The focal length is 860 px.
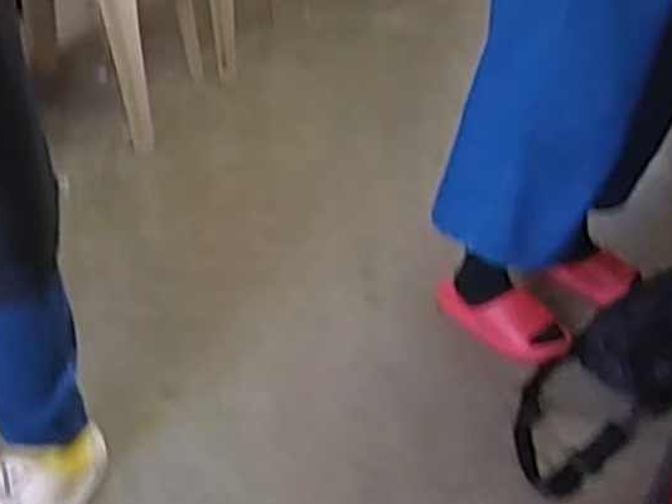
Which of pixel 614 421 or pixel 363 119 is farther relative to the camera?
pixel 363 119

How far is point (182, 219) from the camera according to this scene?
6.347 ft

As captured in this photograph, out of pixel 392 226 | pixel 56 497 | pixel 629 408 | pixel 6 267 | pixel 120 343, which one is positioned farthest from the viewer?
pixel 392 226

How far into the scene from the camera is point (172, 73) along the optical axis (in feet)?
8.41

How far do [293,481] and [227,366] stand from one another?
294 mm

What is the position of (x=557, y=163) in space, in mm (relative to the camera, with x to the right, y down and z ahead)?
(351, -139, 1395)

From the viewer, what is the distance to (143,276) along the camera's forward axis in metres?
1.79

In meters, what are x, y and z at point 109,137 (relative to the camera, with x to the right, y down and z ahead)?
(-0.580, -0.289, 2.173)

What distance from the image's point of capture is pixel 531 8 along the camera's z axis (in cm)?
127.9

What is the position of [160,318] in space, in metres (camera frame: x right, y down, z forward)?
(-0.350, 0.133, 1.684)

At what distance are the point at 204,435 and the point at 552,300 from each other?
0.77m

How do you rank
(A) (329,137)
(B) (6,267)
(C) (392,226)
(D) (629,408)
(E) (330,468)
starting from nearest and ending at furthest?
(B) (6,267) → (E) (330,468) → (D) (629,408) → (C) (392,226) → (A) (329,137)

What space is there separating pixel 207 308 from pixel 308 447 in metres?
0.44

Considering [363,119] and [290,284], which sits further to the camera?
[363,119]

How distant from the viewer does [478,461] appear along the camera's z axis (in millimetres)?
1363

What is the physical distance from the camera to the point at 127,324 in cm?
167.8

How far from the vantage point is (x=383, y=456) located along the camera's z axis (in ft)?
4.43

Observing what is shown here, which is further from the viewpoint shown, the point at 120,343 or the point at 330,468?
the point at 120,343

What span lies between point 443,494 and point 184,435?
429mm

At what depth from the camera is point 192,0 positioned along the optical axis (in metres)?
2.46

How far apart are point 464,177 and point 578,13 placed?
32.4cm

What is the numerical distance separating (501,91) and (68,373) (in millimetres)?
774

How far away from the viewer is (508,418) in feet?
4.71
